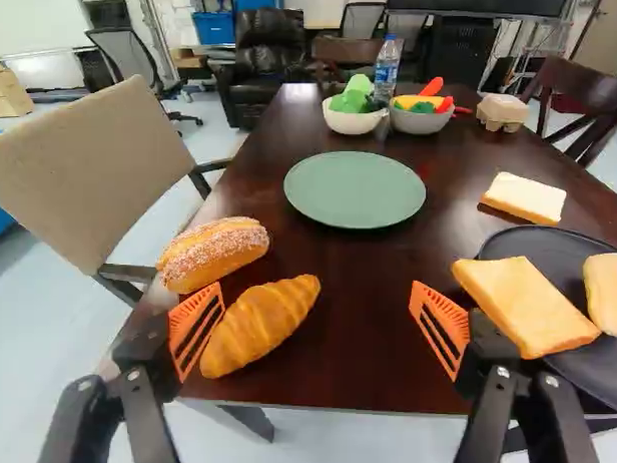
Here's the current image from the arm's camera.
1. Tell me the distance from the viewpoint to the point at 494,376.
0.10m
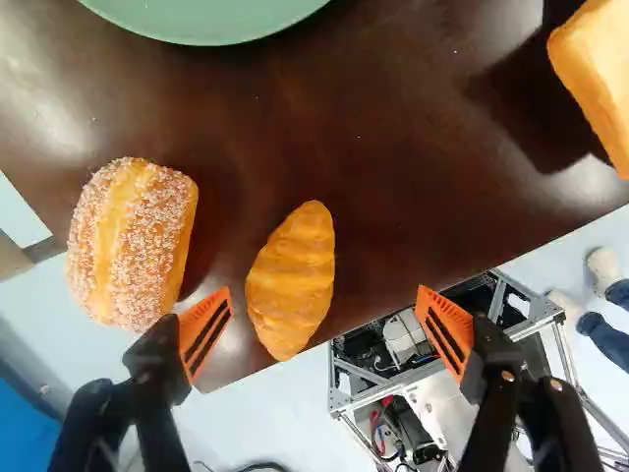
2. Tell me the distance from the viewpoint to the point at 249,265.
0.20m
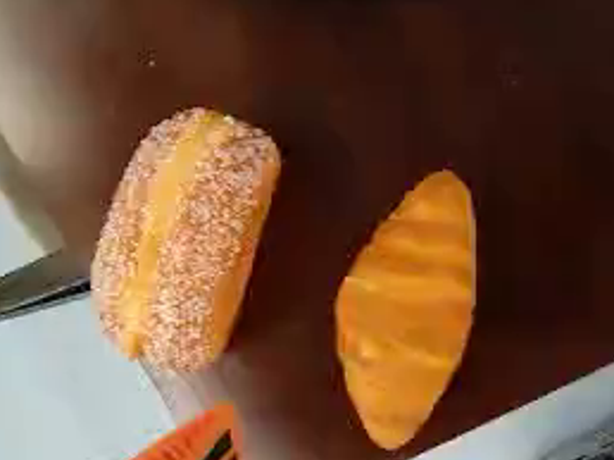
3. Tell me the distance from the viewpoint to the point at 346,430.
0.32m
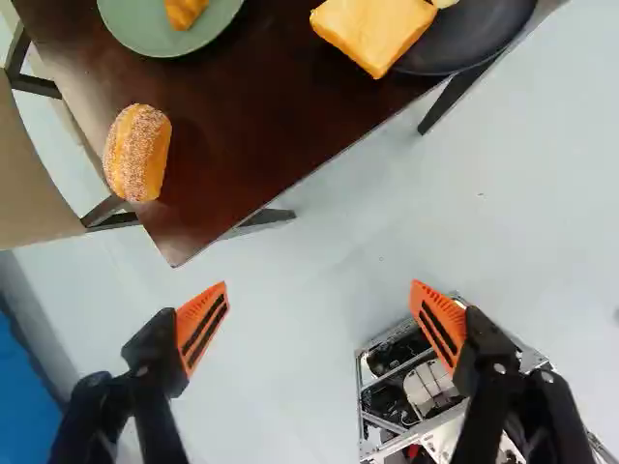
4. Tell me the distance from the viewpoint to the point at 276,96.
0.32m
